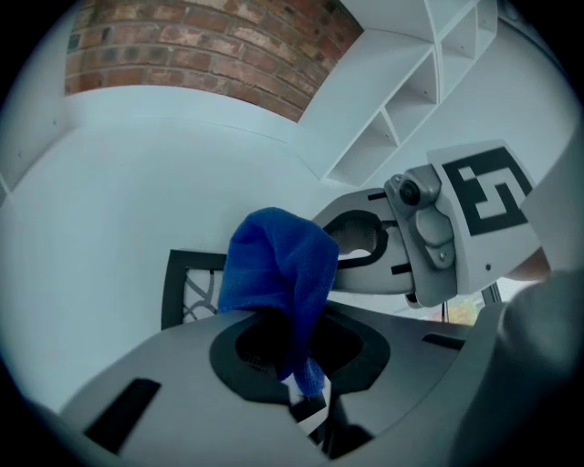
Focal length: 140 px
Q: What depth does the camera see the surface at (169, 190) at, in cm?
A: Approximately 13.1 centimetres.
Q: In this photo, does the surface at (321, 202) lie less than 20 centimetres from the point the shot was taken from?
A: Nope.
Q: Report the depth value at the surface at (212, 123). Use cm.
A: Approximately 28.4 centimetres.
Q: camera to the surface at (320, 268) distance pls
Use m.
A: Approximately 0.081 metres.
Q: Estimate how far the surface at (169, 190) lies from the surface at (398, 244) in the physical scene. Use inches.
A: Approximately 9.4 inches.
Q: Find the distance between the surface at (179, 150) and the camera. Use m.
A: Approximately 0.175 metres.
